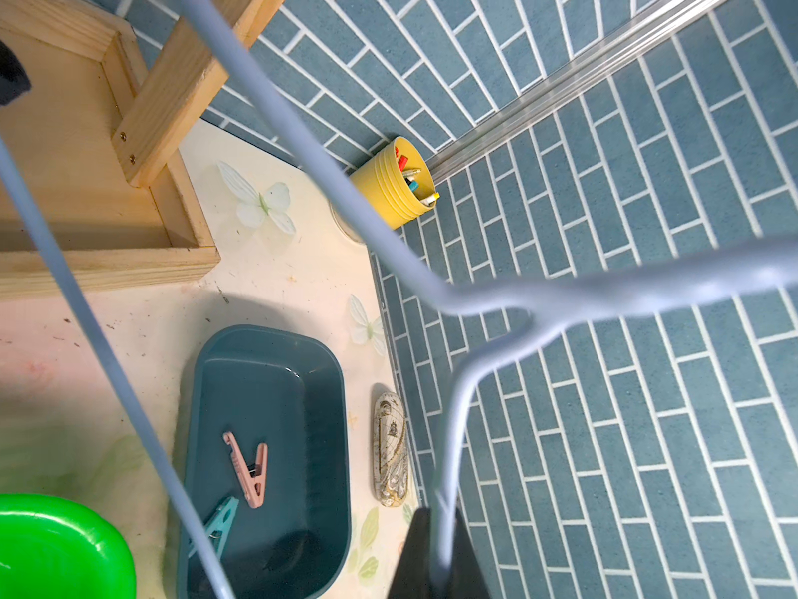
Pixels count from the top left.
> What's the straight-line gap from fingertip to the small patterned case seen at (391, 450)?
about 17.0 inches
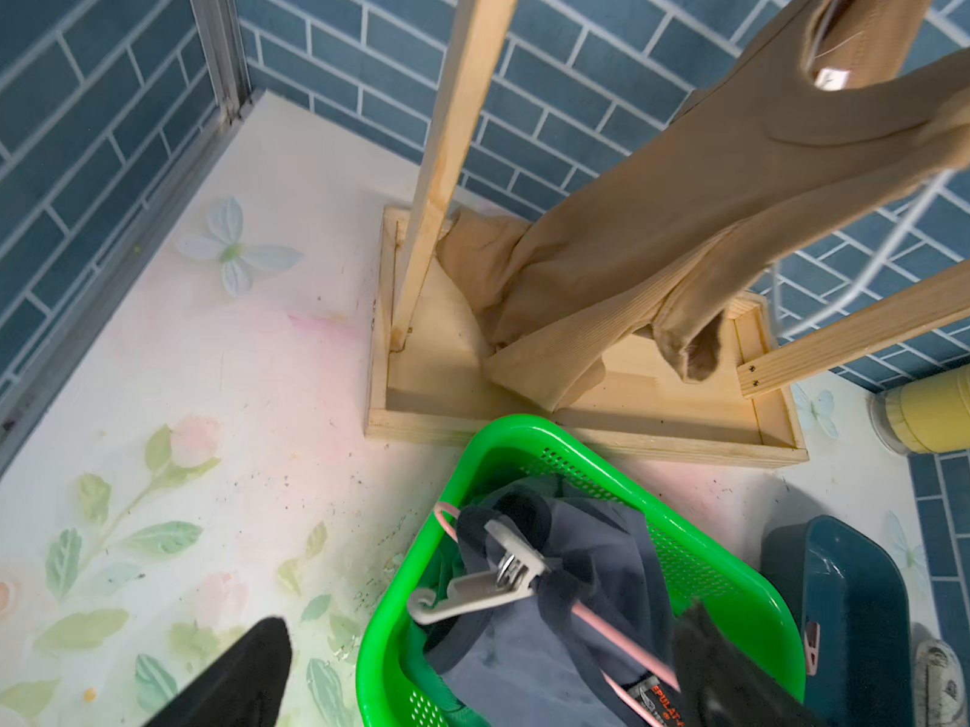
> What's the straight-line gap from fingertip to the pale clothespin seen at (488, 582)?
about 4.3 inches
